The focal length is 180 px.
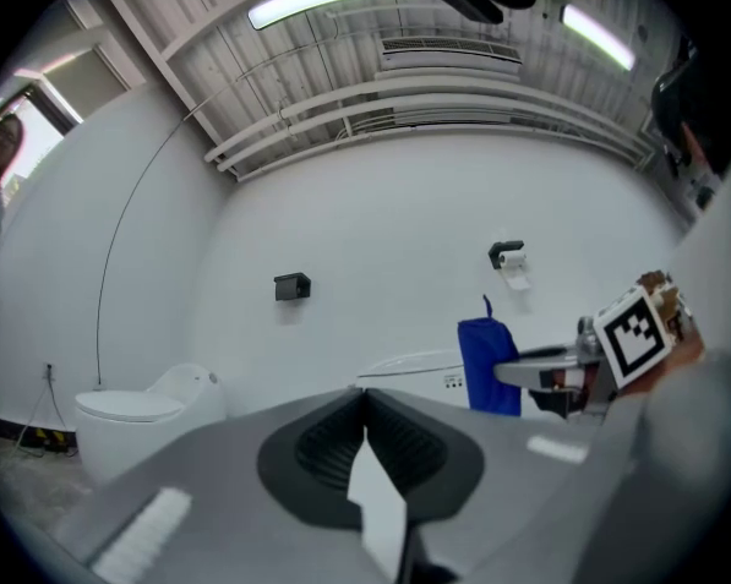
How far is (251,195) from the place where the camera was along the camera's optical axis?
154.6 centimetres

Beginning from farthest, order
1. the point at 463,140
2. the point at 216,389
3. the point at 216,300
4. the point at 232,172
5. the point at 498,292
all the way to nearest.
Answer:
the point at 232,172 > the point at 463,140 > the point at 216,300 > the point at 498,292 > the point at 216,389

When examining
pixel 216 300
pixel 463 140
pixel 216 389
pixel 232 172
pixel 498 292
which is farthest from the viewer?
pixel 232 172

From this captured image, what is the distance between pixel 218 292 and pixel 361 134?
1.833 m

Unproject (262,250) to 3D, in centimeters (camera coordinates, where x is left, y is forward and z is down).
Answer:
(72.2, 118.1, -29.7)

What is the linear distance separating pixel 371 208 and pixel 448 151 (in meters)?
0.939

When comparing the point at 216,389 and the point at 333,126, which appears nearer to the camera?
the point at 216,389

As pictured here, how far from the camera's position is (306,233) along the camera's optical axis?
115.3 cm

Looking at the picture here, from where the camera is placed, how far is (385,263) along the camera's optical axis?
95.3 cm

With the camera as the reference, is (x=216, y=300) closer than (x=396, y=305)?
No

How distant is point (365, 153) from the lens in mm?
1429

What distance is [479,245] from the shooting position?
89.8 cm

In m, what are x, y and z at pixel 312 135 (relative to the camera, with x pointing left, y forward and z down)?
(0.563, 1.635, -1.729)

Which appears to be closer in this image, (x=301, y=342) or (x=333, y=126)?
(x=301, y=342)

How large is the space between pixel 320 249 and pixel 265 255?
42.2 cm

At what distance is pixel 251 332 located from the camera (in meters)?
0.944

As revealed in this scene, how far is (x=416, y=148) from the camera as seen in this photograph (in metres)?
1.343

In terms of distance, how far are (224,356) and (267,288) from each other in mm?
505

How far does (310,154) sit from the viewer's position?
1.593m

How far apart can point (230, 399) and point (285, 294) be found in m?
0.696

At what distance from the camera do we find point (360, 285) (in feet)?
3.047

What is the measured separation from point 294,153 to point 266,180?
411mm

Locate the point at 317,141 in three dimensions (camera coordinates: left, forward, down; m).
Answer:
(0.520, 1.701, -1.691)
